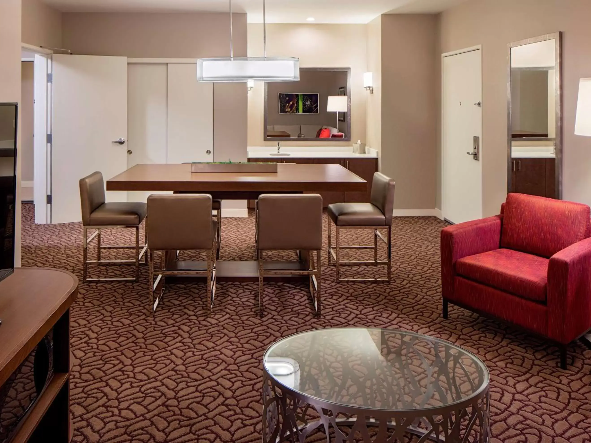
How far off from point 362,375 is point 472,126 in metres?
4.64

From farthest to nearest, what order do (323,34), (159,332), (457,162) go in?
(323,34) > (457,162) > (159,332)

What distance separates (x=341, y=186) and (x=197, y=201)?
0.99 meters

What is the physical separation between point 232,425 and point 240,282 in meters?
2.15

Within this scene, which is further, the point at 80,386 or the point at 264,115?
the point at 264,115

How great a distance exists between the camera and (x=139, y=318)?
145 inches

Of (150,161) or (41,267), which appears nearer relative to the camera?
(41,267)

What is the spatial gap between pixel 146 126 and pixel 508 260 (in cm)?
514

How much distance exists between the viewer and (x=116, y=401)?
2591mm

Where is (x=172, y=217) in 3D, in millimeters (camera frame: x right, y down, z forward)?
(-772, -27, 3629)

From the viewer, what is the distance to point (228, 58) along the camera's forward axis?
5.16 meters

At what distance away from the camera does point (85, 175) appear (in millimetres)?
6986

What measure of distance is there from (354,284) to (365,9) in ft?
12.8

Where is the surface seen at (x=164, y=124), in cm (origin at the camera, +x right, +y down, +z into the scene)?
(-163, -121, 725)

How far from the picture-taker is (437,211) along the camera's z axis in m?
7.49

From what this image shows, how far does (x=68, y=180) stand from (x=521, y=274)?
5545 millimetres

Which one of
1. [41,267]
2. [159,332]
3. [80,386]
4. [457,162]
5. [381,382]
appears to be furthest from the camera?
[457,162]

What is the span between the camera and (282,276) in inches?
179

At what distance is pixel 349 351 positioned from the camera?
2332 millimetres

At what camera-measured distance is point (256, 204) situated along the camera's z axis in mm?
4096

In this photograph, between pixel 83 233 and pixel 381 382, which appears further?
pixel 83 233

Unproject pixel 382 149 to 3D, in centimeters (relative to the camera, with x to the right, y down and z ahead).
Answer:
(111, -92, 735)

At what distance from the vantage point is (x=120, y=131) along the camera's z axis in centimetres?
706
